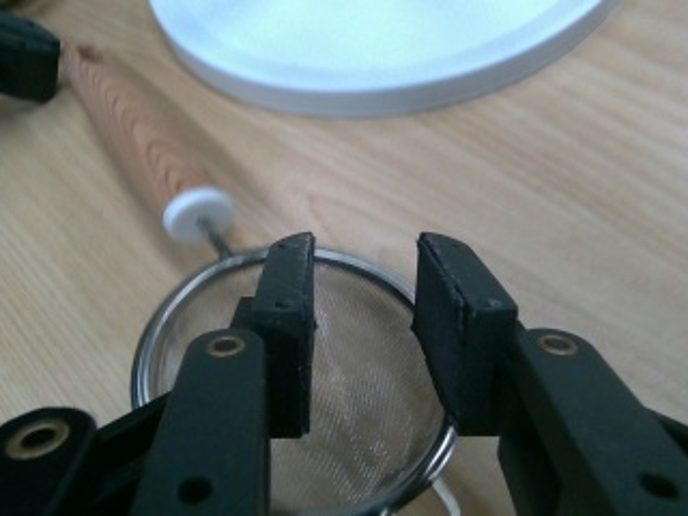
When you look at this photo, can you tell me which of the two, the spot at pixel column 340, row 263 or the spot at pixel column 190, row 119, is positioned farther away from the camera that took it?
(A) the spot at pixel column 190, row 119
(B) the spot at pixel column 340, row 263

(A) the spot at pixel column 190, row 119

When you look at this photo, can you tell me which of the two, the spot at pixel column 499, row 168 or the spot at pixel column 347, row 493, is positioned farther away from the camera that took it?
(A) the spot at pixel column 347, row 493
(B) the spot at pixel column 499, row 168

(B) the spot at pixel column 499, row 168

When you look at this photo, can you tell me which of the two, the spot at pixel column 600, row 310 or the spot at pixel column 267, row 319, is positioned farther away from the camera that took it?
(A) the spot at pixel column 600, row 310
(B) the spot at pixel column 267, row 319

(A) the spot at pixel column 600, row 310

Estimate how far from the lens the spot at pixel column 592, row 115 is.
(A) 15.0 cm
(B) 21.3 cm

(A) 15.0 cm

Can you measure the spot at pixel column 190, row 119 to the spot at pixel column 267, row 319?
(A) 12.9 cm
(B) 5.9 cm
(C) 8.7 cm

(A) 12.9 cm

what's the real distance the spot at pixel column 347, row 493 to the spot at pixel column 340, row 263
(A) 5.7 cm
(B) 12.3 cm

(A) 5.7 cm

